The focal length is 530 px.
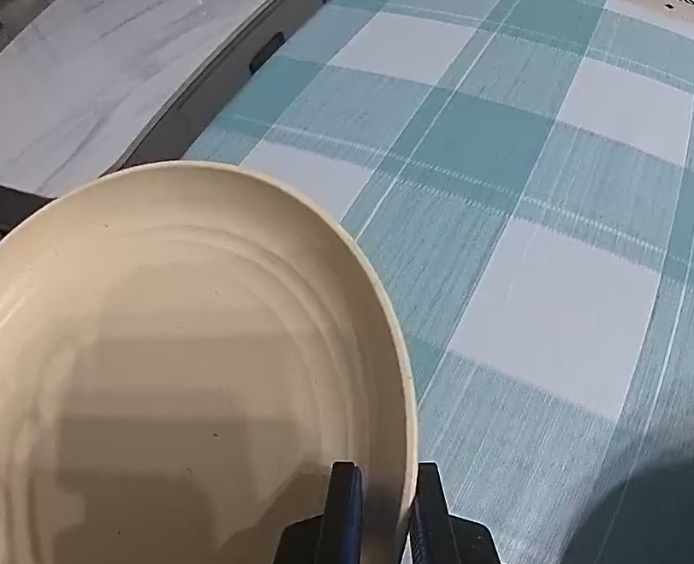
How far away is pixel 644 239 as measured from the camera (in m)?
0.22

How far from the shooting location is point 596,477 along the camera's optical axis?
17.0 cm

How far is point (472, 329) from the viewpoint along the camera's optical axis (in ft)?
0.69

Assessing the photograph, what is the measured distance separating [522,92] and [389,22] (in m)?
0.12

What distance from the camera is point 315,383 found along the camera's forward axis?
5.75 inches

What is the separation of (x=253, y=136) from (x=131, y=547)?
23.2 cm

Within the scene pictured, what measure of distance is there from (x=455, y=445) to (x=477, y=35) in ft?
0.87

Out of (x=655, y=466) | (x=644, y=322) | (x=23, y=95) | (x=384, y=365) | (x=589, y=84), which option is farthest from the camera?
(x=23, y=95)

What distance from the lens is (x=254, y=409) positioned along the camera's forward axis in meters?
0.15

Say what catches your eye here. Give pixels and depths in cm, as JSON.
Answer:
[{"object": "teal checked tablecloth", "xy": [596, 239], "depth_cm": 22.2}, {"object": "large cream plate", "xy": [151, 410], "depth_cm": 15.5}]

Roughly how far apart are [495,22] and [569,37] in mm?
51

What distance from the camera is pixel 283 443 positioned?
141 millimetres

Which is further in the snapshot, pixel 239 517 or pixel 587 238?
pixel 587 238

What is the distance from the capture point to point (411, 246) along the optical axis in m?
0.24

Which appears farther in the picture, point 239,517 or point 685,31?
point 685,31

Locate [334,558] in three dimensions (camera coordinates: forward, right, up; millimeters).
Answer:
(80, -3, -46)

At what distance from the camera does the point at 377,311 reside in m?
0.14

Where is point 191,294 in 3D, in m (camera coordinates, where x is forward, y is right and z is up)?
(0.172, -0.052, -0.003)
